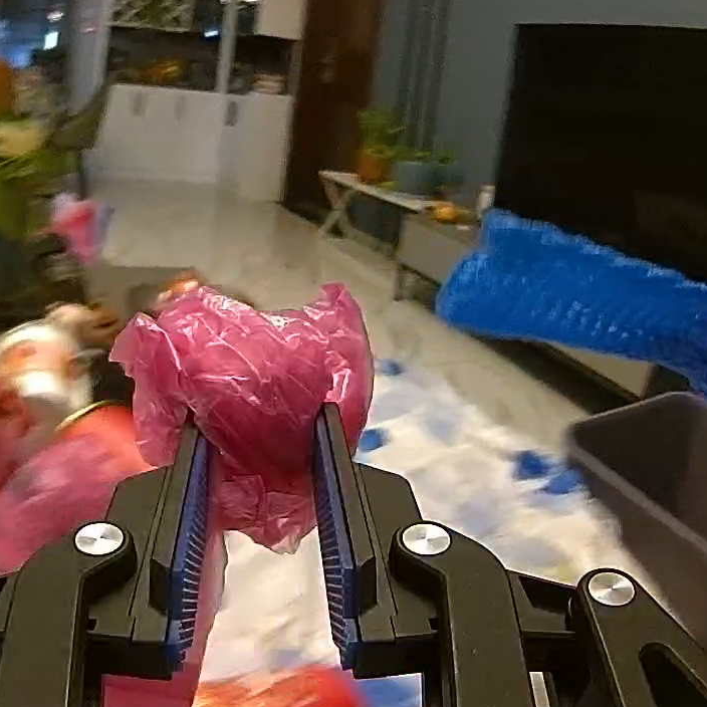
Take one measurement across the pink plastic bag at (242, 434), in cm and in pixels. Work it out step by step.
Physical size: about 4.9 cm
Endpoints: (240, 303), (245, 532)
Apparent size = sqrt((245 - 240)^2 + (532 - 303)^2) = 229 px
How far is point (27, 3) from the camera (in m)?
4.428
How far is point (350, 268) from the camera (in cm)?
311.5
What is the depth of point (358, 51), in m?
3.819
